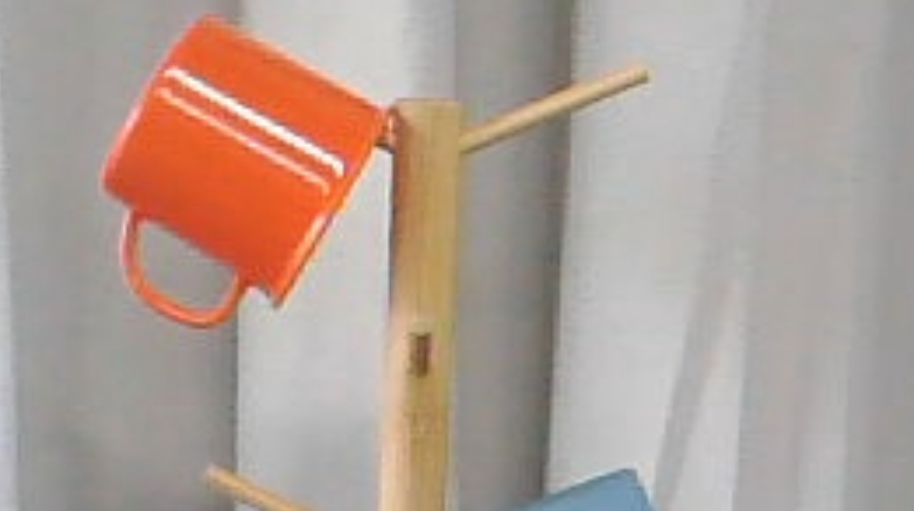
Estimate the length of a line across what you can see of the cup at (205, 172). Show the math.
Real size: about 6.6 cm
Endpoints: (123, 126), (319, 236)
Size in the image = sqrt((319 - 123)^2 + (236 - 126)^2) = 225 px
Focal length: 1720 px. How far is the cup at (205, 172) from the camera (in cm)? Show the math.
Distance = focal length * real size / size in the image = 1720 * 6.6 / 225 = 50.5 cm
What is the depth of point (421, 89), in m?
0.65
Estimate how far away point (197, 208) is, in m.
0.51
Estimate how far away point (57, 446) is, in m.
0.73
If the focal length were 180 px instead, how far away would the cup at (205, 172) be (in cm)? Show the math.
Distance = focal length * real size / size in the image = 180 * 6.6 / 225 = 5.3 cm
